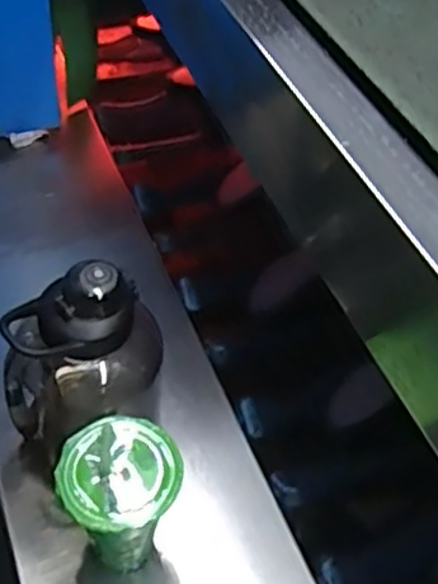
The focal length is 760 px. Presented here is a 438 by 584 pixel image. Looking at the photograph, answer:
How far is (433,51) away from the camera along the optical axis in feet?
1.68

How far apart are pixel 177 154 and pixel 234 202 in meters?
0.13

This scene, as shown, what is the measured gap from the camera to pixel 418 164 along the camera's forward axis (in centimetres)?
41.7

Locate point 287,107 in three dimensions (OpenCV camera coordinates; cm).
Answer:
(9.2, -24.8, 101.2)

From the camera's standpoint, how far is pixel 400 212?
0.39 metres

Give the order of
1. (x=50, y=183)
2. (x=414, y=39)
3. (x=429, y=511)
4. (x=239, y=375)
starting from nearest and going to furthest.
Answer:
(x=414, y=39) → (x=429, y=511) → (x=239, y=375) → (x=50, y=183)

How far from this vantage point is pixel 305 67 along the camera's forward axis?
1.522ft

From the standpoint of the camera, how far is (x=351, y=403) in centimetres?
83.8

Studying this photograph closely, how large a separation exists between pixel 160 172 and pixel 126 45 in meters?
0.33

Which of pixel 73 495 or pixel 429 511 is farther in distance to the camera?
pixel 429 511

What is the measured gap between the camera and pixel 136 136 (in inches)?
48.35

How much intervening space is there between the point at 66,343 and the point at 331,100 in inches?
11.32

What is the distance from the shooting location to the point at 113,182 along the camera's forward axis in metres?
1.10

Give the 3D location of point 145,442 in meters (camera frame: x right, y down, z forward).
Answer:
(-0.058, 0.119, 0.617)

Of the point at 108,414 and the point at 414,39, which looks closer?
the point at 414,39

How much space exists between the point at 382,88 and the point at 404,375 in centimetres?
31.2

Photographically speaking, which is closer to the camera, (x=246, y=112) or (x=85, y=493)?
(x=85, y=493)

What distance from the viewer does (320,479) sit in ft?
2.75

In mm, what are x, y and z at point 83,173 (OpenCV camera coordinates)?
(-191, -167, 1077)

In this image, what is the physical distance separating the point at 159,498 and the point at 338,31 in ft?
1.20

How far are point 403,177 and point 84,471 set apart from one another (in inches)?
13.37

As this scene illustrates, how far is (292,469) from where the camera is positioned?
845mm

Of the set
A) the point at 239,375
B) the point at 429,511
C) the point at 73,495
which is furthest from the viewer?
the point at 239,375
